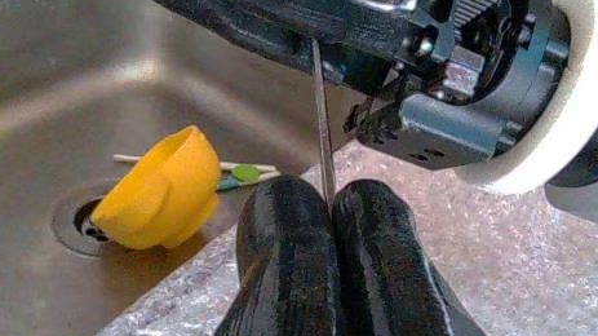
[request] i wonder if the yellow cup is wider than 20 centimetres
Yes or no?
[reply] no
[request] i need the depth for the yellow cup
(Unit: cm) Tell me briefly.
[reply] Looks like 37.6 centimetres.
